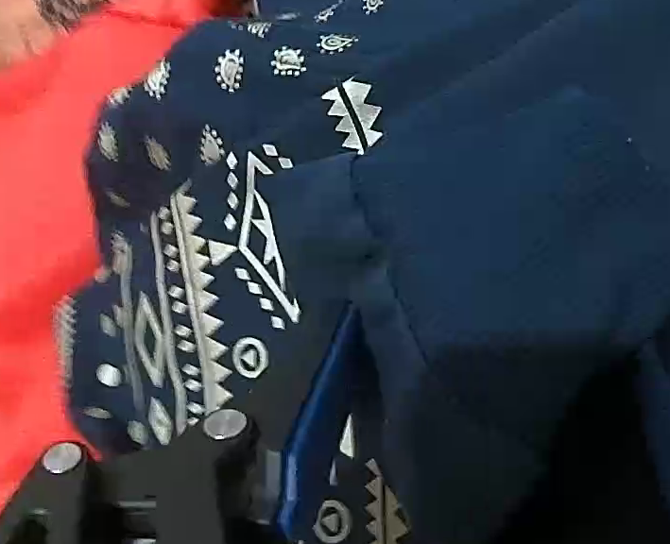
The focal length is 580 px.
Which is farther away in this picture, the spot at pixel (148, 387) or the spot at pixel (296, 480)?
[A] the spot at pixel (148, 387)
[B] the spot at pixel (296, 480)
A
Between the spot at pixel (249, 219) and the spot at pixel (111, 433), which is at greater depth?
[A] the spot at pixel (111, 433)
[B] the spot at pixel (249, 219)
A
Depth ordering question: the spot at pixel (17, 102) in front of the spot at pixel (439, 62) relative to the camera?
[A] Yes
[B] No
B
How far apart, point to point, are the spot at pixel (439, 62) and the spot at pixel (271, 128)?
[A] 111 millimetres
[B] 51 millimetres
B
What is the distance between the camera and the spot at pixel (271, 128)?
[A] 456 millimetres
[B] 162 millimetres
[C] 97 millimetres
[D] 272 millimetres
B
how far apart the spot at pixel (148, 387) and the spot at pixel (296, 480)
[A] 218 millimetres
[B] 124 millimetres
B
